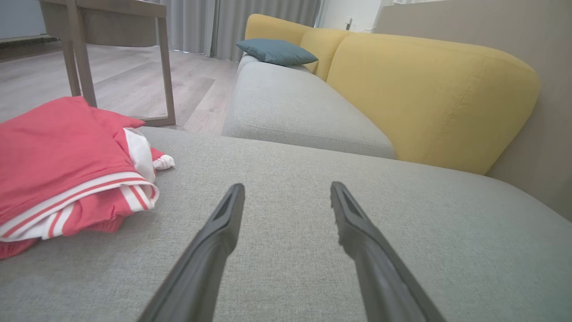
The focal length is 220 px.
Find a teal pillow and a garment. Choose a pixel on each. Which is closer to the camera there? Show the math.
Teal pillow: at (274, 51), depth ≈ 155.7 cm
Garment: at (57, 170), depth ≈ 19.0 cm
Depths: 19.0 < 155.7
Closer: garment
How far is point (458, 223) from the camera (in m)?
0.330
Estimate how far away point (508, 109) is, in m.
0.595
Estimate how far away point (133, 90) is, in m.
1.529
